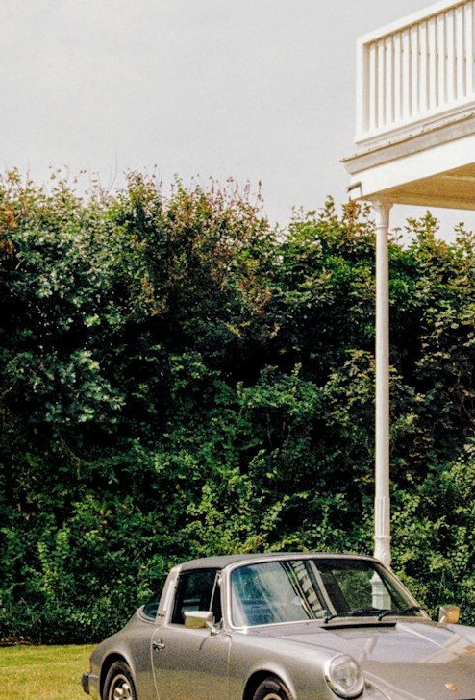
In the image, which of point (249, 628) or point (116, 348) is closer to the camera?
point (249, 628)

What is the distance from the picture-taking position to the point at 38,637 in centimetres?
1965

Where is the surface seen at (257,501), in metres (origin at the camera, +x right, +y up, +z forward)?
(0.27, -2.02, 21.16)

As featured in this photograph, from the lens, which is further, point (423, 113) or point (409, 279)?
point (409, 279)

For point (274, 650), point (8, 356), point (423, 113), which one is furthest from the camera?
point (8, 356)

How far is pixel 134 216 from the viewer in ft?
70.1

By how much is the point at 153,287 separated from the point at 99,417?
6.63ft

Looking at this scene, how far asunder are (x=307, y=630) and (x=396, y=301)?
1348 cm

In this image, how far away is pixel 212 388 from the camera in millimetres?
21886

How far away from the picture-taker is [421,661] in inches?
360

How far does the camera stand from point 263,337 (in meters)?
22.2

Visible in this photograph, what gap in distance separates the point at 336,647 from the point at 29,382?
11376mm

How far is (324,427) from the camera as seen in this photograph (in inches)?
876

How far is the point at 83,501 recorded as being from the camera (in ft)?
67.0

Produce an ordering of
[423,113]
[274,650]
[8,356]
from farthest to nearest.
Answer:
[8,356] → [423,113] → [274,650]

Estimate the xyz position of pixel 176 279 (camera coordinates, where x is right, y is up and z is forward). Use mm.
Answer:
(-834, 967, 21451)

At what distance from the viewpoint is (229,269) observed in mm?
22062

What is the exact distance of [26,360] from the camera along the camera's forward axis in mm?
20097

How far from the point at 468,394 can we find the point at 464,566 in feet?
8.84

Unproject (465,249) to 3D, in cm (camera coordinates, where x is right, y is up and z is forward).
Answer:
(344, 151, 2353)

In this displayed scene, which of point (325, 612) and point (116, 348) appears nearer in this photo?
point (325, 612)

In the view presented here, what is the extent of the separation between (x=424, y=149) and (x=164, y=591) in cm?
427

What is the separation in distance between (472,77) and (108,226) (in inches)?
366
